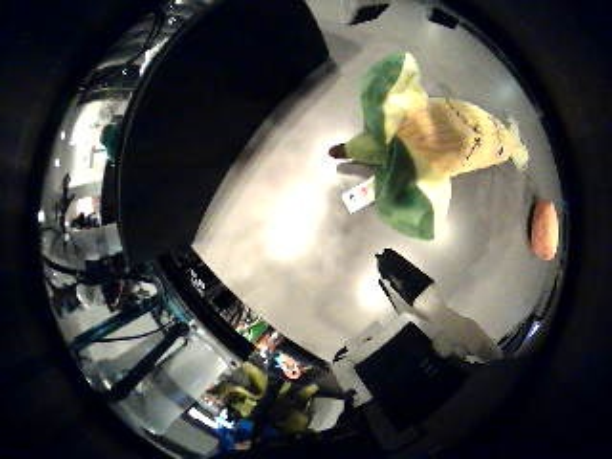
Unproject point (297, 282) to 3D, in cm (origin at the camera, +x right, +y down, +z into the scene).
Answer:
(-0.8, 7.3, 18.1)

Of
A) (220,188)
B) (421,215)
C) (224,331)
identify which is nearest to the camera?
(421,215)

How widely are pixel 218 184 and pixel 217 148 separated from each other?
68mm

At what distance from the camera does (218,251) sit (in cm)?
22.4

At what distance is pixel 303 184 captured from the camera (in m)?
0.154

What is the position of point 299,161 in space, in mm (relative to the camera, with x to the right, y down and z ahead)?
(-4, -72, 151)

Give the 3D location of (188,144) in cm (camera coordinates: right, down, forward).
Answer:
(-10.9, -7.8, 10.0)

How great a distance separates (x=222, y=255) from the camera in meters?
0.222

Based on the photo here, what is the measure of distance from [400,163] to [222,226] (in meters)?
0.235

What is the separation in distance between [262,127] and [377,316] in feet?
0.927

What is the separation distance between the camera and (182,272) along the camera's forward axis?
283mm

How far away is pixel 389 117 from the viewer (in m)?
0.068

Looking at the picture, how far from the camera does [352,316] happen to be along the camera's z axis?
163 millimetres

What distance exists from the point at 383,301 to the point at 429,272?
0.063 metres

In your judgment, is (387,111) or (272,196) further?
(272,196)

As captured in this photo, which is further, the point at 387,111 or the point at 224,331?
the point at 224,331

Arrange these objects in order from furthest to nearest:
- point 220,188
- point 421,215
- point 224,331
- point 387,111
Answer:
point 224,331
point 220,188
point 421,215
point 387,111

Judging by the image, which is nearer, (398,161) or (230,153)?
(398,161)

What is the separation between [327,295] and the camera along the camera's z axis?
0.556 feet

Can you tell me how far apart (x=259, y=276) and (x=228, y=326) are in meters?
0.171

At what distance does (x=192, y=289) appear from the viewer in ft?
0.863

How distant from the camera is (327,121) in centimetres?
13.1

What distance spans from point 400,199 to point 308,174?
95 mm
